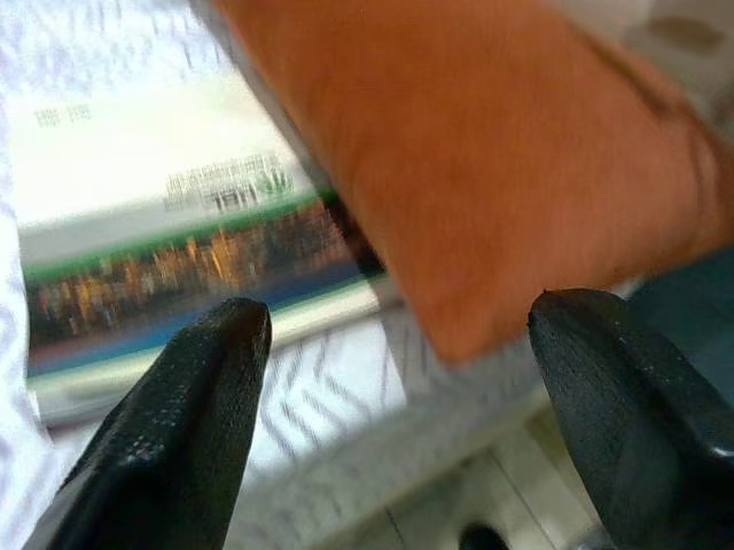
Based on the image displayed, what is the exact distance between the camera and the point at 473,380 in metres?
0.315

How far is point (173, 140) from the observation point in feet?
1.084

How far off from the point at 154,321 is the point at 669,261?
0.279 m

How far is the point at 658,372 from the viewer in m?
0.064

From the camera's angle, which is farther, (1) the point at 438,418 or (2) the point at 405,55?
(1) the point at 438,418

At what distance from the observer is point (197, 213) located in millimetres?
292

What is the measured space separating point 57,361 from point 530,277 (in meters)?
0.230

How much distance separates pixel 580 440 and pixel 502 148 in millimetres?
163

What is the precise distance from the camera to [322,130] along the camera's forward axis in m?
0.280

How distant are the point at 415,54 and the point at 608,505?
9.42 inches

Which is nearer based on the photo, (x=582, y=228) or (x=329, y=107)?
(x=582, y=228)

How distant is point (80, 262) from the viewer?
26.0cm

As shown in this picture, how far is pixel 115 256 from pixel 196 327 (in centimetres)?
22.2

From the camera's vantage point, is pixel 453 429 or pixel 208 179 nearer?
pixel 208 179

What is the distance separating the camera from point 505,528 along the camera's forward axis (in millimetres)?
661

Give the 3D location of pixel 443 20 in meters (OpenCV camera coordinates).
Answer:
(0.042, -0.147, 0.264)

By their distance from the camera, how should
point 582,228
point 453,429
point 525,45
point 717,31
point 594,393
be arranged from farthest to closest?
1. point 453,429
2. point 717,31
3. point 525,45
4. point 582,228
5. point 594,393

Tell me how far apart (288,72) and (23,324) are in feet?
0.712

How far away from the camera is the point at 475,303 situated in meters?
0.202

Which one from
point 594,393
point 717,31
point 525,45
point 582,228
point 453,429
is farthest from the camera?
point 453,429

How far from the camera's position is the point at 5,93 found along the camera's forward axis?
0.341 meters

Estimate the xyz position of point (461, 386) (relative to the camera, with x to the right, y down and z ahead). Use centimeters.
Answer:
(6.2, 7.6, 31.1)

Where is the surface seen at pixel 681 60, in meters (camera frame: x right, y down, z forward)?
(0.215, -0.148, 0.314)
